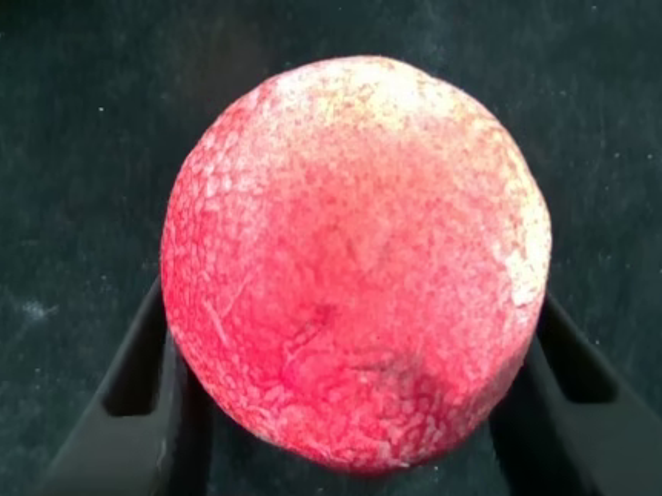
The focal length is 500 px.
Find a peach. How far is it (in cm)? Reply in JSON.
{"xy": [355, 263], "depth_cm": 6.3}
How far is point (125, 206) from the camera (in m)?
0.111
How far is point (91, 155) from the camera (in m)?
0.109
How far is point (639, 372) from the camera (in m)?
0.134
